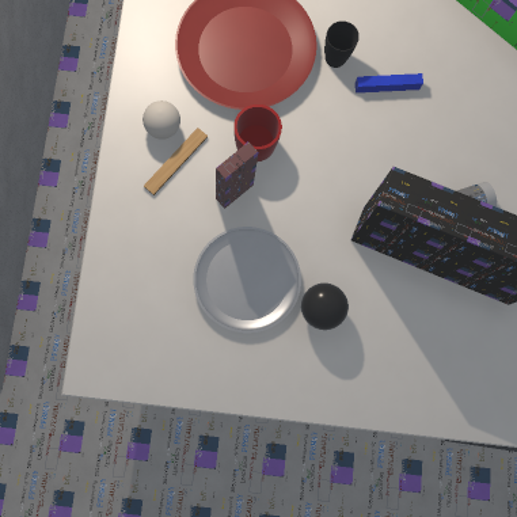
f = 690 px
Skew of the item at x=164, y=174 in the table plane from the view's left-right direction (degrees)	50
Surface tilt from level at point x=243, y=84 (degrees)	1
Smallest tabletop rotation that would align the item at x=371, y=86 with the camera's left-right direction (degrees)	4
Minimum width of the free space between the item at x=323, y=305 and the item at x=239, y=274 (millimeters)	10
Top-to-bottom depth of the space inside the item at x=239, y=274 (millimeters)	9
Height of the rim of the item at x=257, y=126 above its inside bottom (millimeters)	59
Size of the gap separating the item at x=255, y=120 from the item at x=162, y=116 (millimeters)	83
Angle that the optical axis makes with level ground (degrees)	78
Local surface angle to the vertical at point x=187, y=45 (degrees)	65
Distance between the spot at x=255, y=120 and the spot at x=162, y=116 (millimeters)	143
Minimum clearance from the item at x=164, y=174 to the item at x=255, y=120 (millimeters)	43
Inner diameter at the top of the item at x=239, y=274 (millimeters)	150
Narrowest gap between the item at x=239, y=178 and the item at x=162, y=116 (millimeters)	113
